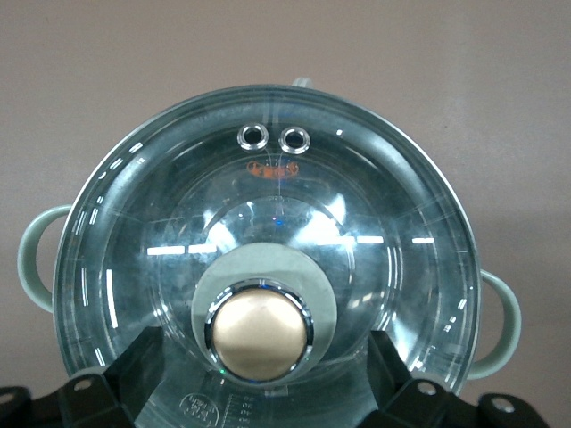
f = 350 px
distance from camera to the copper knob at column 259, row 332?
a: 7 cm
b: 25 cm
c: 14 cm
d: 46 cm
=> c: 14 cm
Find the depth of point column 78, row 96.
a: 32 cm
b: 15 cm
=> a: 32 cm
Let me check the distance from point column 74, row 169 to the copper knob at column 259, row 332.
a: 52 cm
b: 28 cm
c: 16 cm
=> b: 28 cm
Along the viewing direction, how far away is point column 51, row 110?
a: 157 cm
b: 71 cm
c: 32 cm
d: 345 cm
=> c: 32 cm
What distance separates point column 530, row 202 from the camera?
a: 33 cm
b: 65 cm
c: 17 cm
=> a: 33 cm
From the camera's point of view, how much farther is point column 74, row 169 than point column 421, row 214?
a: 13 cm
b: 28 cm
c: 19 cm
=> a: 13 cm
Range to point column 260, row 311?
a: 39 cm
b: 14 cm
c: 67 cm
d: 23 cm
=> b: 14 cm
distance from camera to point column 57, row 283?
a: 19 cm
b: 6 cm
c: 10 cm
d: 3 cm
=> a: 19 cm
